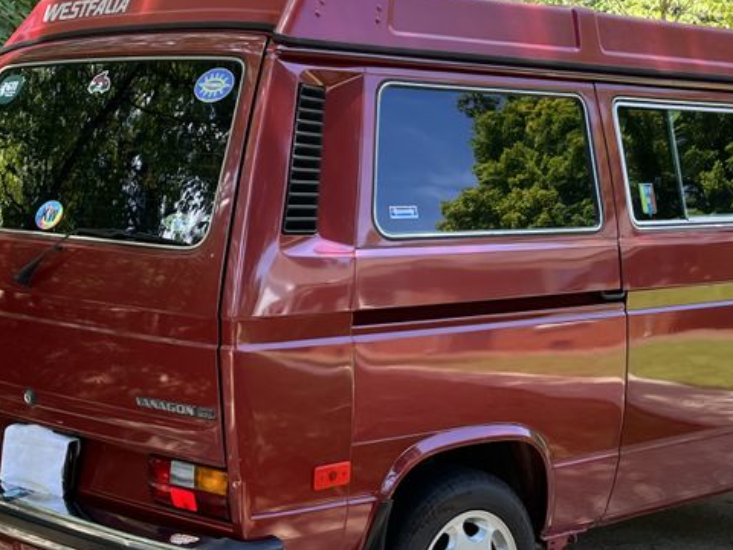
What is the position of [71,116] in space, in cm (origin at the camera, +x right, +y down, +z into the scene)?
(-101, -54, 464)

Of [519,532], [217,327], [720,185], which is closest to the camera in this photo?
[217,327]

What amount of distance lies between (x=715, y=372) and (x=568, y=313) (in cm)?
96

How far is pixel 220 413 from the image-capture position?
3881mm

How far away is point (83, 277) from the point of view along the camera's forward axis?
14.1ft

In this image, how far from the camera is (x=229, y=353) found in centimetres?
386

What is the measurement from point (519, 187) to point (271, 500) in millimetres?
1512

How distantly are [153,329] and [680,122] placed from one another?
2.48 meters

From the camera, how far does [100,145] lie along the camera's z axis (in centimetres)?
450

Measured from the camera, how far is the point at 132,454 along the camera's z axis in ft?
13.8

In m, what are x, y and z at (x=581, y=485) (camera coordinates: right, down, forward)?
(0.80, 0.79, 4.93)

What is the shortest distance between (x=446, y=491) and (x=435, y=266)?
75cm

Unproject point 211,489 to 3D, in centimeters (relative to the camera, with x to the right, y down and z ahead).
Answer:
(-46, 64, 396)

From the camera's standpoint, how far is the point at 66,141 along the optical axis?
182 inches

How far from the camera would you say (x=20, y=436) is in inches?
177

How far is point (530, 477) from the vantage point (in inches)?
190

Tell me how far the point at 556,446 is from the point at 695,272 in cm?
104

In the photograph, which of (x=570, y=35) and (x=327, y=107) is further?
(x=570, y=35)

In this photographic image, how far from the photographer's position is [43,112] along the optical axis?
476cm

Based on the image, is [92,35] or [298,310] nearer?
[298,310]

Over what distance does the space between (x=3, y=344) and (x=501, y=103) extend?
1903 millimetres

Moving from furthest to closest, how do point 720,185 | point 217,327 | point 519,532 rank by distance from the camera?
point 720,185
point 519,532
point 217,327

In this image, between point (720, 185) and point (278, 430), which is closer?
point (278, 430)
